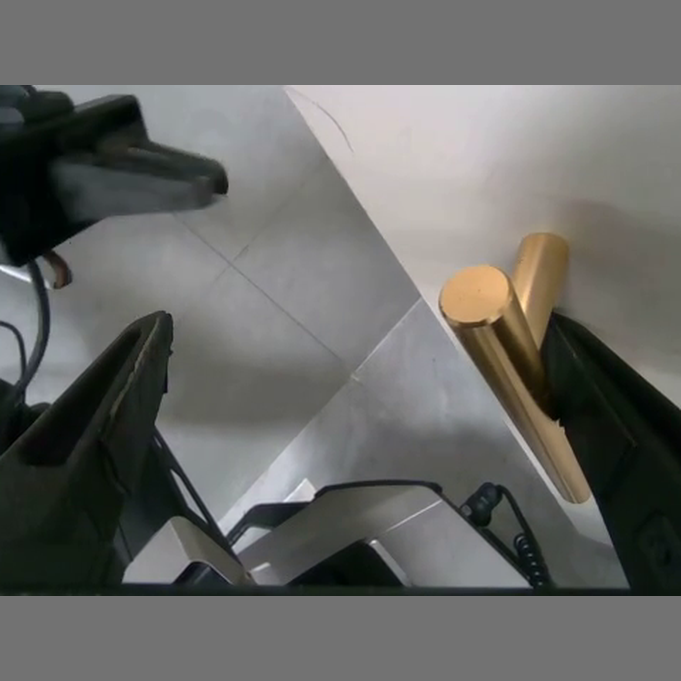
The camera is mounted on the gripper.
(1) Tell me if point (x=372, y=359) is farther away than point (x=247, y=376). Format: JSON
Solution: {"value": true}
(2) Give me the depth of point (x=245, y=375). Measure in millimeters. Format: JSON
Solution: {"value_mm": 762}
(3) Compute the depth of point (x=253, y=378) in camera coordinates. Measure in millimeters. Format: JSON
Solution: {"value_mm": 773}
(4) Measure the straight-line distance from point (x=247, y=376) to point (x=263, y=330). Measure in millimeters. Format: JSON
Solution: {"value_mm": 89}
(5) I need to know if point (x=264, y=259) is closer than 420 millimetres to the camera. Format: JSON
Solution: {"value": false}
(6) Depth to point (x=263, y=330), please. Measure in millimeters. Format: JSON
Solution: {"value_mm": 730}
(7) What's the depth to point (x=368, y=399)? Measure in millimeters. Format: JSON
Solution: {"value_mm": 924}
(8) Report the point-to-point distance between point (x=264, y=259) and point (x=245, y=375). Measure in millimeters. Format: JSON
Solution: {"value_mm": 204}
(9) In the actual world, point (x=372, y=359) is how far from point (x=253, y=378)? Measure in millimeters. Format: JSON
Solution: {"value_mm": 254}
